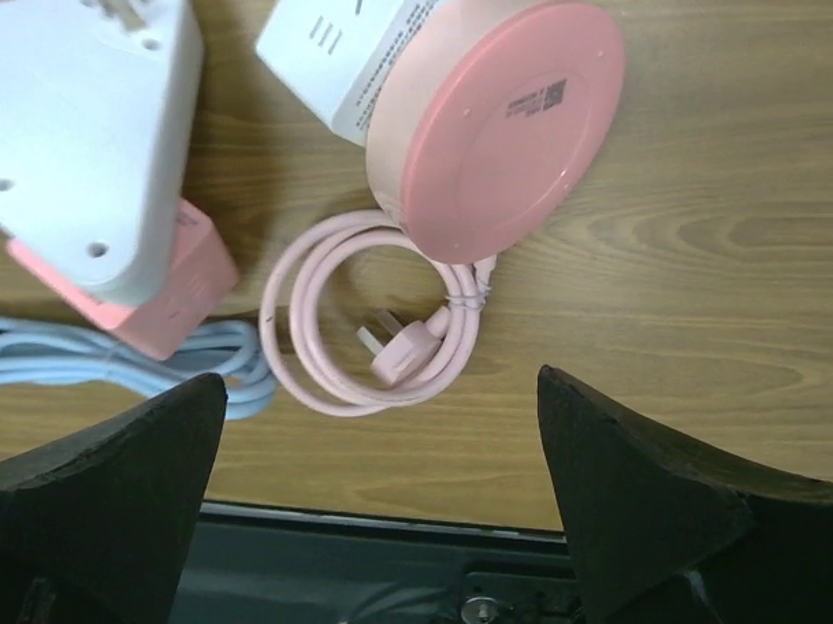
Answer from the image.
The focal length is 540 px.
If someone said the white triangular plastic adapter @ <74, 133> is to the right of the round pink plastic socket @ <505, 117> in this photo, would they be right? no
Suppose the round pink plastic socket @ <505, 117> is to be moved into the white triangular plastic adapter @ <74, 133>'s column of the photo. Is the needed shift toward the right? no
